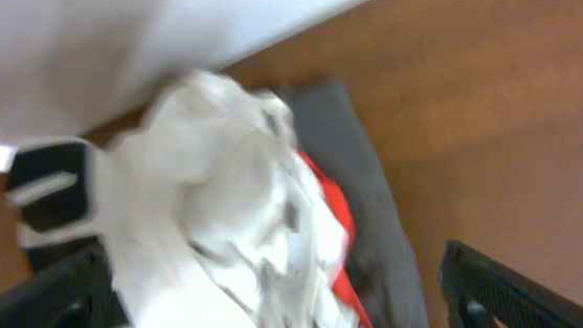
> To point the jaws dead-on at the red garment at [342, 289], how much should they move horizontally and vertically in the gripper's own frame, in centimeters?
Right 4.2 centimeters, then down 10.5 centimeters.
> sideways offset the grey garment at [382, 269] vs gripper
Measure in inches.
Right 2.8 inches.
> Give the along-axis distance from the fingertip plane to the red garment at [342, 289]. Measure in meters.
0.078 meters.
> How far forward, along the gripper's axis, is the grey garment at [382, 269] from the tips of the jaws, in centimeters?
9.2 centimeters.
